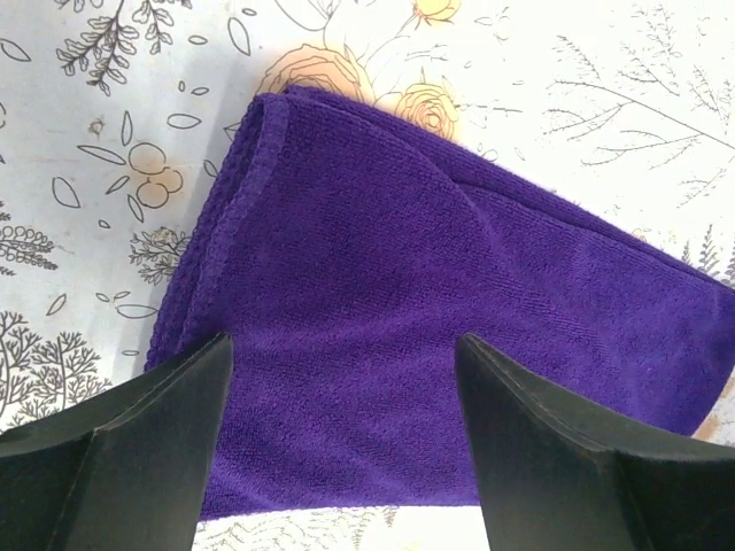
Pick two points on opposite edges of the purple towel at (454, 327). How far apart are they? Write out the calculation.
Real size ≈ 15.2 cm
Opposite edges: (373, 504), (523, 180)
Size in pixels = √((523 - 373)² + (504 - 180)²) = 357 px
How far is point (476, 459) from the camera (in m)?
0.127
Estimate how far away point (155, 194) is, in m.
0.139
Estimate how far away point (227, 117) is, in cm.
14.0
